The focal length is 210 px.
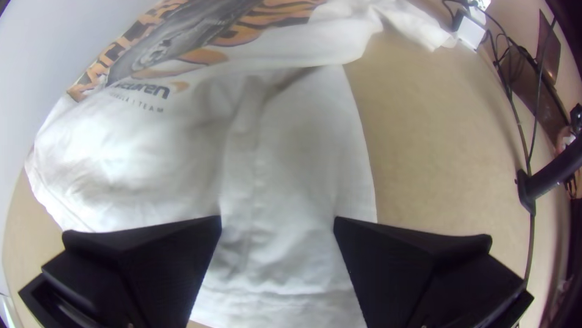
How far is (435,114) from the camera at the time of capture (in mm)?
161

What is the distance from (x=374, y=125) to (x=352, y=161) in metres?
0.041

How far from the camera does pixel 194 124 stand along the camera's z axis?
0.147 meters

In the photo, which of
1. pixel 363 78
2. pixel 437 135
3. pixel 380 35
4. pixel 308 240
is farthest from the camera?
pixel 380 35

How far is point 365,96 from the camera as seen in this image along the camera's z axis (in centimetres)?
16.5

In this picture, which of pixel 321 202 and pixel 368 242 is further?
pixel 321 202

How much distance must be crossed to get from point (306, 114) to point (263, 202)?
0.234ft

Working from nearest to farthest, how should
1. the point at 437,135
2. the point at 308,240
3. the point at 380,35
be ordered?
the point at 308,240, the point at 437,135, the point at 380,35

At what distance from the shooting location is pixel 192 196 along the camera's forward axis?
0.124m

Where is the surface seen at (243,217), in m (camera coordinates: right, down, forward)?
(-0.027, 0.031, 0.118)

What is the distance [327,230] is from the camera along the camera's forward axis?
0.114m

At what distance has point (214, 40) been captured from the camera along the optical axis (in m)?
0.213

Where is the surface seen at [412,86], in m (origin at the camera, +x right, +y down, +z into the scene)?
(0.123, -0.077, 0.176)

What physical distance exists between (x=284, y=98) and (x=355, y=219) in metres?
0.105

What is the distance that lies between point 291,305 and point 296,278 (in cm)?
1.6

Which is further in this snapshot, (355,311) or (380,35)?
(380,35)

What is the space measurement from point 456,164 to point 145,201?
24.5cm

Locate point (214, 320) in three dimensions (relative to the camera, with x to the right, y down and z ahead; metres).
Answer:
(-0.041, 0.088, 0.089)

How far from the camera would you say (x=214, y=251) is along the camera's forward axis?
0.109 meters

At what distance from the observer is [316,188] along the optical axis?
12.6cm

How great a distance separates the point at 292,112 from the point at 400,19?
0.196m

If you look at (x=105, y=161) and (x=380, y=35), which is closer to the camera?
(x=105, y=161)

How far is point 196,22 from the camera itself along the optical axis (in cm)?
22.9
